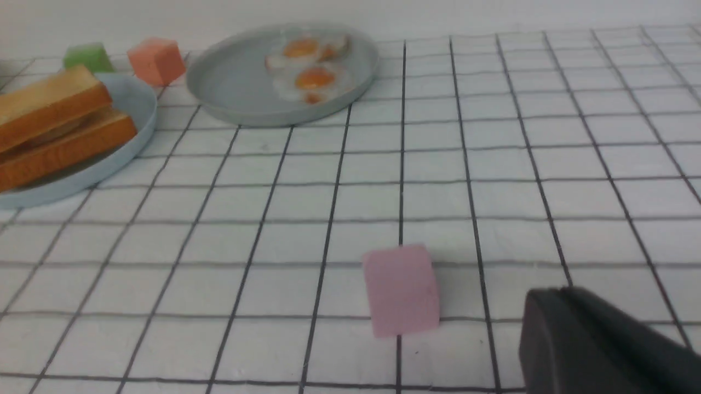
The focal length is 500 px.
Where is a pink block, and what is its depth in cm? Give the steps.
Location: (400, 278)
Edges: (395, 248), (409, 332)
Size in pixels = √((409 − 395)² + (332 − 248)²) = 85 px
Actual size ≈ 4.5 cm
Distance from the camera = focal length × actual size ÷ size in pixels = 500 × 4.5 ÷ 85 = 26.5 cm
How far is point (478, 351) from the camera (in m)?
0.256
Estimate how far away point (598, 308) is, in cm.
9.7
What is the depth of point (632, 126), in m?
0.389
